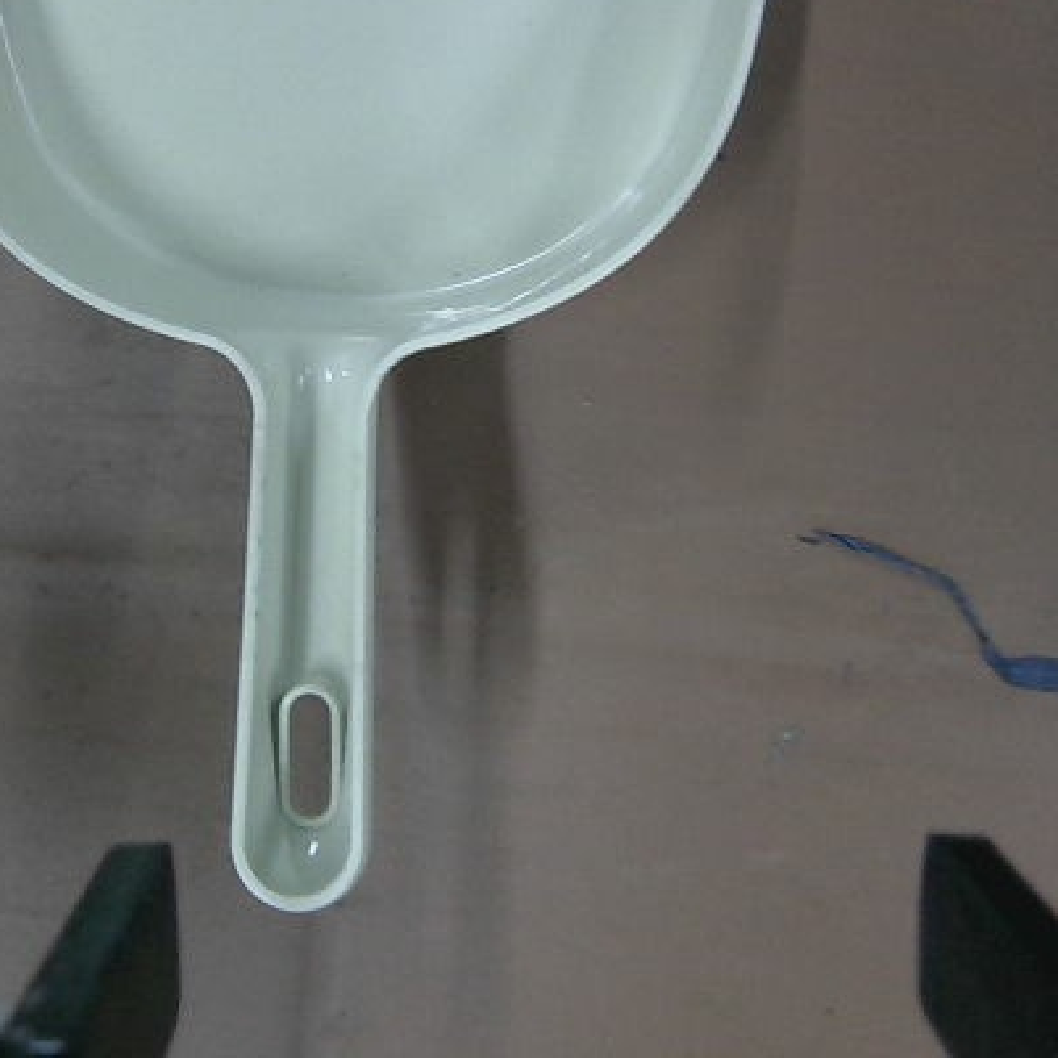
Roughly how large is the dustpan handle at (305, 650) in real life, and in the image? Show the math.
Actual size ≈ 12.8 cm
Opposite edges: (298, 909), (314, 351)
Size in pixels = √((314 − 298)² + (909 − 351)²) = 558 px
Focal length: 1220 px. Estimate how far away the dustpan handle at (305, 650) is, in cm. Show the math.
Depth = focal length × actual size / size in pixels = 1220 × 12.8 / 558 = 28.0 cm
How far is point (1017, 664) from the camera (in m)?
0.358
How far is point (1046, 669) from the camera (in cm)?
35.8
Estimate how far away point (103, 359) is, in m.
0.362
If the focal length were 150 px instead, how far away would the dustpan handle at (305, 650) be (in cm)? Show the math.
Depth = focal length × actual size / size in pixels = 150 × 12.8 / 558 = 3.4 cm
